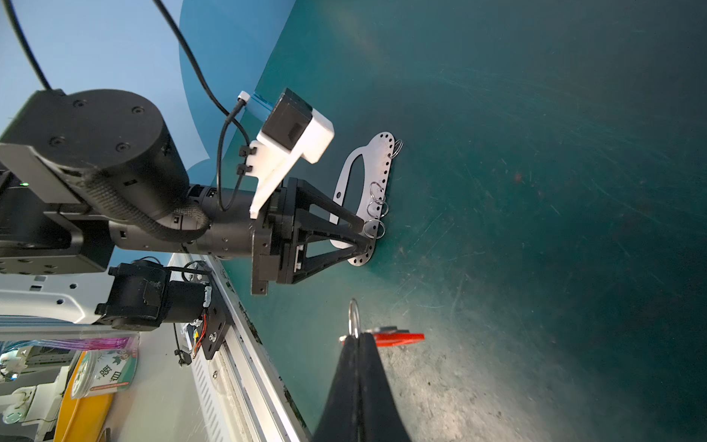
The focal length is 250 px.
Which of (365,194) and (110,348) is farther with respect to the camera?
(110,348)

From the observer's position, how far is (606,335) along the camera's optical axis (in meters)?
0.151

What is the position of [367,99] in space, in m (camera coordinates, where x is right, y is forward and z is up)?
(0.020, 0.341, 0.159)

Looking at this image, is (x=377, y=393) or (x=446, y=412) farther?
(x=446, y=412)

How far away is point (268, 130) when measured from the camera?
0.559ft

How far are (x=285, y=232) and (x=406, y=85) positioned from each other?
22.5 centimetres

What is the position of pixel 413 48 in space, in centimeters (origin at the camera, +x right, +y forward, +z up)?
(7.7, 30.9, 20.8)

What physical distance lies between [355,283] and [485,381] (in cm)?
13.5

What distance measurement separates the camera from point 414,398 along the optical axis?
8.35 inches

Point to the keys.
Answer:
(399, 338)

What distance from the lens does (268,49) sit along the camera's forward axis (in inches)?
25.68

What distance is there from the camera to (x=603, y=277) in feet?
0.511

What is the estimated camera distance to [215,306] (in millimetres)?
444

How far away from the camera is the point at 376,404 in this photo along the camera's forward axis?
0.066 metres

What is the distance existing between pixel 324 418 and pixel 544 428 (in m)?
0.170

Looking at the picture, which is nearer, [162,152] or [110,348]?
[162,152]

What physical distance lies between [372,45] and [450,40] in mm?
137

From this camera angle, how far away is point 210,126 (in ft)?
2.125
